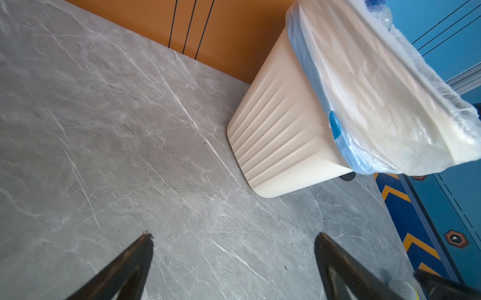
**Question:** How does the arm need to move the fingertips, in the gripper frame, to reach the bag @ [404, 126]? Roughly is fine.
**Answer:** Right by 6 inches, up by 2 inches, forward by 3 inches

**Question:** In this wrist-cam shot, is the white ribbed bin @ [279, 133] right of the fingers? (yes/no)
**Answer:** Yes

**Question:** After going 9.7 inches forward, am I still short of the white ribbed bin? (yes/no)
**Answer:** No

